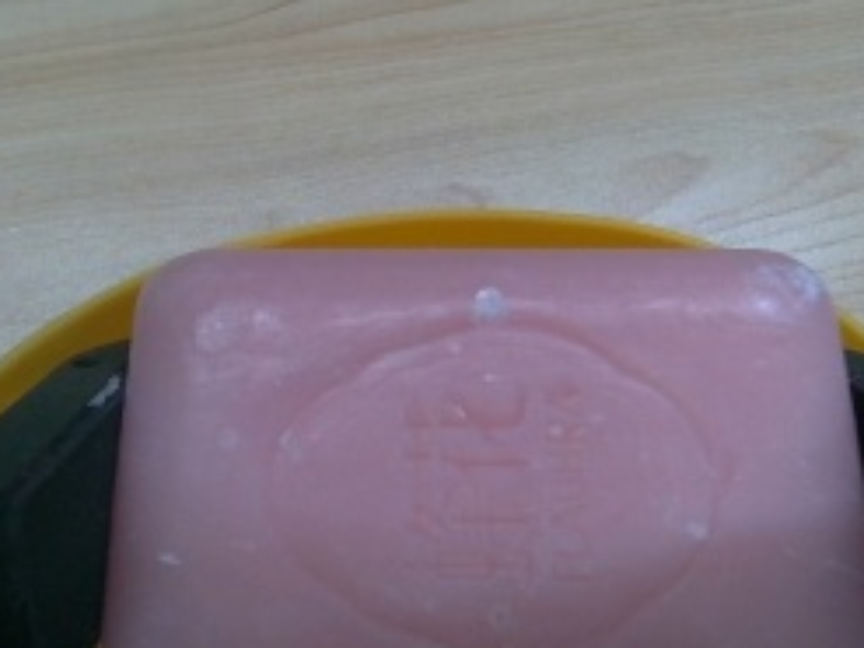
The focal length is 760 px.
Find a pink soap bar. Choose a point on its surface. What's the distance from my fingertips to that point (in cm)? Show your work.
Where the fingertips would meet: at (463, 387), depth ~ 11.4 cm
Pink soap bar: at (494, 537), depth ~ 7.0 cm
Forward = object depth - fingertip depth = 7.0 - 11.4 = -4.4 cm
Right of the fingertips ~ -0.1 cm
Down from the fingertips ~ 1.1 cm
Straight-line distance = sqrt(forward**2 + right**2 + down**2) = sqrt((-4.4)**2 + (-0.1)**2 + 1.1**2) = 4.5 cm
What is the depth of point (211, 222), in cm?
15.7
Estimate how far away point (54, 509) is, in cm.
6.7
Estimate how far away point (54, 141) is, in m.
0.160
